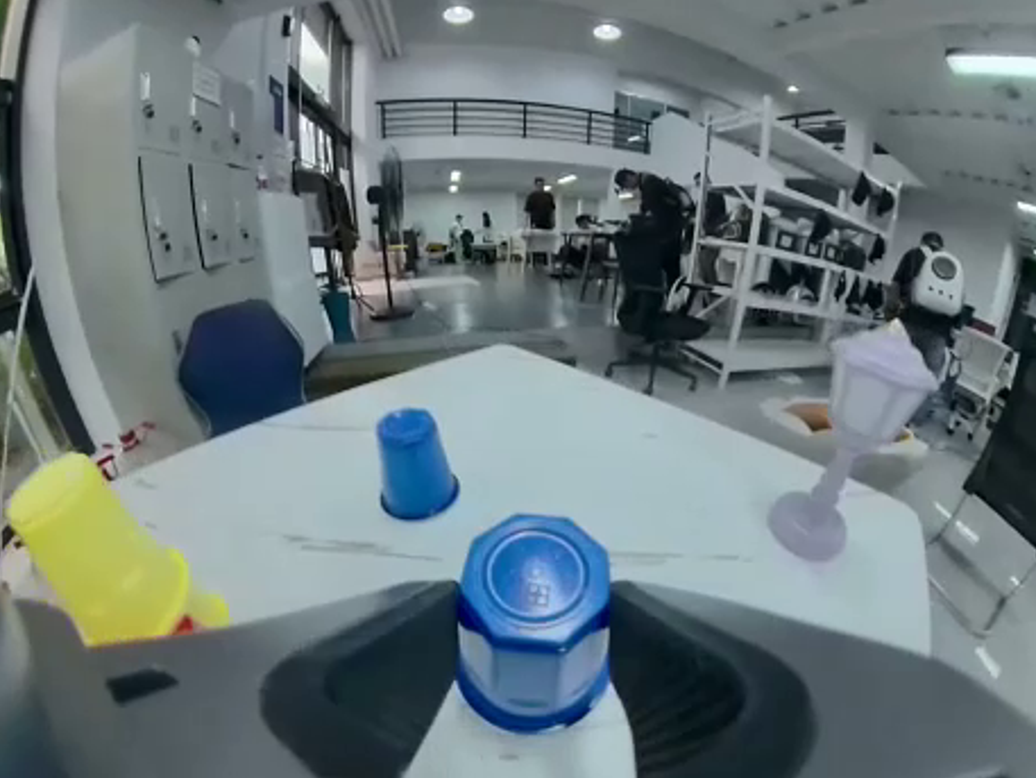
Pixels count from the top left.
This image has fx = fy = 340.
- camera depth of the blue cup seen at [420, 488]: 10.6 inches
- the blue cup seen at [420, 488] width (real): 2.0 inches
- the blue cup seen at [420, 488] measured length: 3.6 inches
